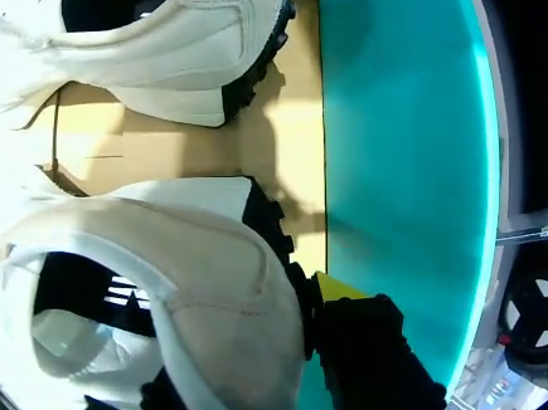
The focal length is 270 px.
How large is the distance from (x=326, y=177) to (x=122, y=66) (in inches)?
5.77

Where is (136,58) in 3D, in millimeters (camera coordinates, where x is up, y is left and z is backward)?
(55, 56, -84)

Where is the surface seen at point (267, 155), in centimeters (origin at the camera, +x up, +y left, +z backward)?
(3.4, 0.5, -18.3)

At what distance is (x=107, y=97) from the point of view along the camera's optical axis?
0.511 feet

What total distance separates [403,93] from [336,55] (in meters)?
0.078

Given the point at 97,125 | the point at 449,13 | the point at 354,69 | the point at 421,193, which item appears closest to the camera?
the point at 449,13

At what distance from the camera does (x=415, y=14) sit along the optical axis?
0.076m

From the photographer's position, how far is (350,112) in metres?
0.143

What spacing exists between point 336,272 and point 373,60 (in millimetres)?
137

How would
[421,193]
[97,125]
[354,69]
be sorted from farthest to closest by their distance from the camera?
[97,125]
[354,69]
[421,193]

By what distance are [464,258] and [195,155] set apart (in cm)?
16.3

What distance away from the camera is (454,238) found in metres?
0.076

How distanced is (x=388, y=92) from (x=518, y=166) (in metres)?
0.332

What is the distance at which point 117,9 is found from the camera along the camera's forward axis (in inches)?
4.25

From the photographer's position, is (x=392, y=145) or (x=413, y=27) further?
(x=392, y=145)

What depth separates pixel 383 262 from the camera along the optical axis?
122 mm

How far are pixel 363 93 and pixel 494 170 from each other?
0.087m

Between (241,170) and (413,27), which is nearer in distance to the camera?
(413,27)

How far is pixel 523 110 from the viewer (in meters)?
0.250

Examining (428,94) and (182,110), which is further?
(182,110)

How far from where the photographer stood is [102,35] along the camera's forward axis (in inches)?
2.66

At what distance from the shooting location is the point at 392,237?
0.372ft

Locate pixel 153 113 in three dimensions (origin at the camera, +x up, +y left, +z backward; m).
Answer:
(0.057, 0.080, -0.154)
